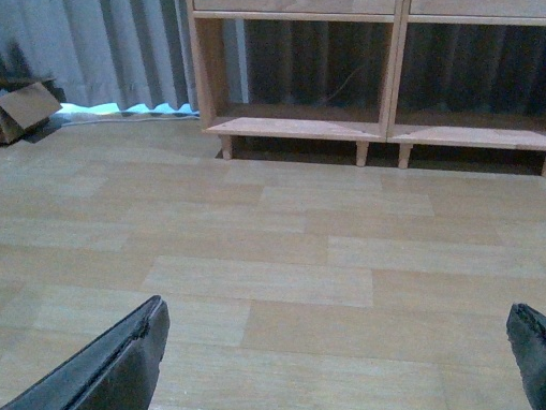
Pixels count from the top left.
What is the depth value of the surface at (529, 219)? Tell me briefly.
109.9 centimetres.
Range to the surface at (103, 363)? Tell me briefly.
Around 7.6 centimetres.
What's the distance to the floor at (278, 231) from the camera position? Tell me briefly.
106.1 centimetres or so.
